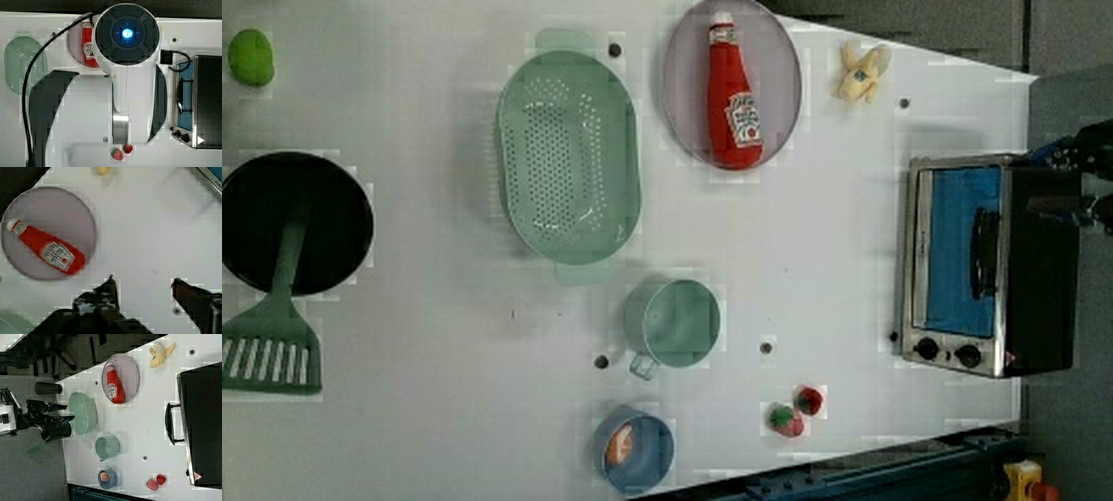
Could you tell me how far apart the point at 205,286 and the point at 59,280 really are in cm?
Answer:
34.2 cm
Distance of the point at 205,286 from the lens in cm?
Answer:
51.2 cm
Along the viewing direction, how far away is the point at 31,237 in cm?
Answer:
46.1 cm
